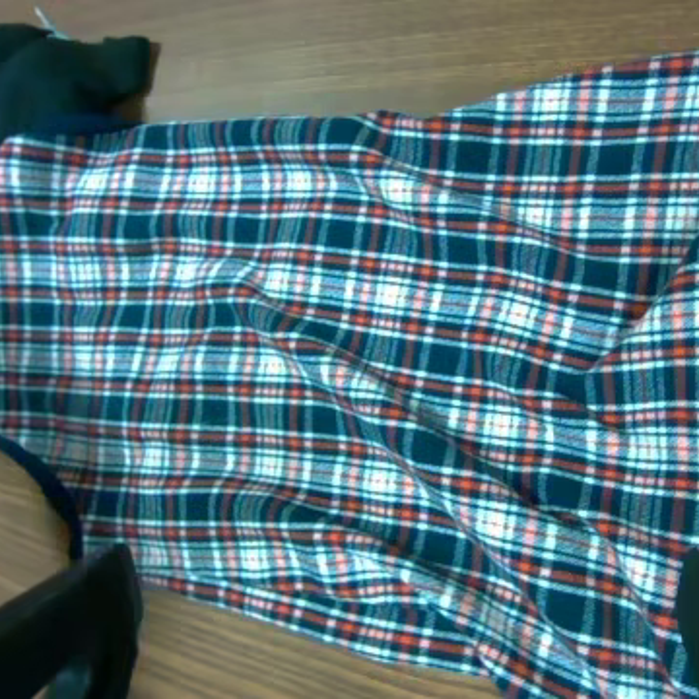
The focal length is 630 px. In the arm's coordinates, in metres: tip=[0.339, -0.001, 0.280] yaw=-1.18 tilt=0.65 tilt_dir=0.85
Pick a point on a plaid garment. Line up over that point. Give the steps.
Plaid garment: at (447, 331)
Going straight down, the gripper lands at: (584, 477)
Error right in the picture ≈ -0.083 m
Error up in the picture ≈ 0.089 m
Picture right, in the arm's axes = (cos(yaw), sin(yaw)) = (cos(-1.18), sin(-1.18)) = (0.381, -0.925)
Picture up, in the arm's axes = (-sin(yaw), cos(yaw)) = (0.925, 0.381)
Move = error right × picture right + error up × picture up = -0.083 × (0.381, -0.925) + 0.089 × (0.925, 0.381) = (0.051, 0.111) m
Target = tip + move = (0.339, -0.001) + (0.051, 0.111) = (0.390, 0.110) m
Length of the move = √(0.051² + 0.111²) = 0.122 m
Lined up before moving (within 0.02 m)? 0.122 ≥ 0.02, so no
